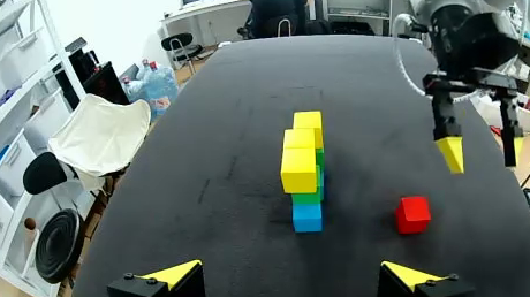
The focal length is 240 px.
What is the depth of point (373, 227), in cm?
26.5
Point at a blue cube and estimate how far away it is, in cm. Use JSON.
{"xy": [305, 214], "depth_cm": 25.1}
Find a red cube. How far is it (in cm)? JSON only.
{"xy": [413, 212], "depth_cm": 23.7}
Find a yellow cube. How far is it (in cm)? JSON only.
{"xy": [297, 160], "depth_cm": 22.2}
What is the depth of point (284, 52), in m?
0.62
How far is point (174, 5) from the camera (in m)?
2.27
